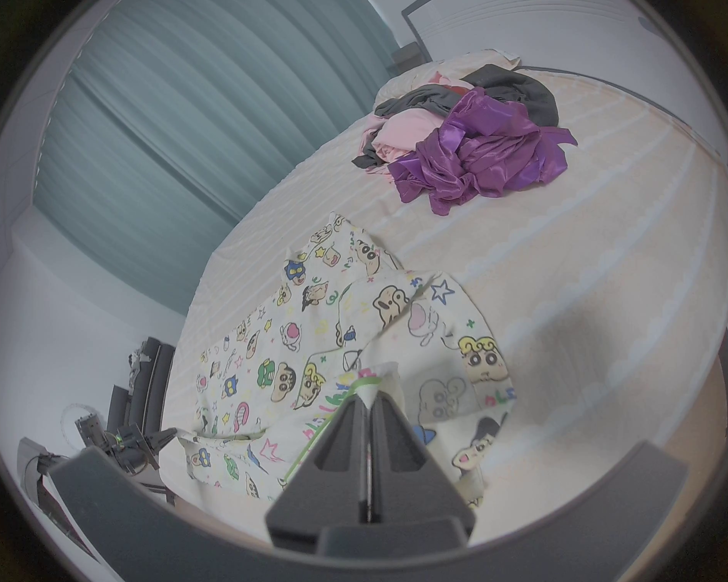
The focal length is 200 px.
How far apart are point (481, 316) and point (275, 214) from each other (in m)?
0.766

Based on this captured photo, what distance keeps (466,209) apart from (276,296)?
33.9cm

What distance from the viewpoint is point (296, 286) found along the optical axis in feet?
1.076

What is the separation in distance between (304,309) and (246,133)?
4.791 feet

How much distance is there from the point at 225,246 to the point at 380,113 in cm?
114.6

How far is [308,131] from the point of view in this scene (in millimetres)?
1095

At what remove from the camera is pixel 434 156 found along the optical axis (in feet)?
0.735

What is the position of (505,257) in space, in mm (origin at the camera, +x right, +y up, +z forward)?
(143, 34, 174)

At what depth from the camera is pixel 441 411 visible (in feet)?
0.455

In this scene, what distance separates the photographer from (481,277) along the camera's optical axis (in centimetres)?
18.0

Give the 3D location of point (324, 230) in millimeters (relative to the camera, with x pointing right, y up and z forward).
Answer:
(-76, 117, 370)

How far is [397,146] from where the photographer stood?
305 mm

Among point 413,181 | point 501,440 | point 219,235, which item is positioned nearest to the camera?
point 501,440

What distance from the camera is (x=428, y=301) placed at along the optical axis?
18.8 centimetres

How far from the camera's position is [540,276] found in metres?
0.146

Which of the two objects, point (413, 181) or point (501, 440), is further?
point (413, 181)

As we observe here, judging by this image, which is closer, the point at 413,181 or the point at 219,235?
the point at 413,181

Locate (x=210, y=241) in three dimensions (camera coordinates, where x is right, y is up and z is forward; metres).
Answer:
(-1.322, 0.427, 1.424)

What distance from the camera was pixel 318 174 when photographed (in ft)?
2.162

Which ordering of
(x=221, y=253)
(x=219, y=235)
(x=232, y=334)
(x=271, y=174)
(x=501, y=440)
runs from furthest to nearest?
(x=219, y=235), (x=271, y=174), (x=221, y=253), (x=232, y=334), (x=501, y=440)

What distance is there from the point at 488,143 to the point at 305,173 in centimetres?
82.0

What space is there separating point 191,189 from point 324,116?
3.667 feet

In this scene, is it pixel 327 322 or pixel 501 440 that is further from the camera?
pixel 327 322
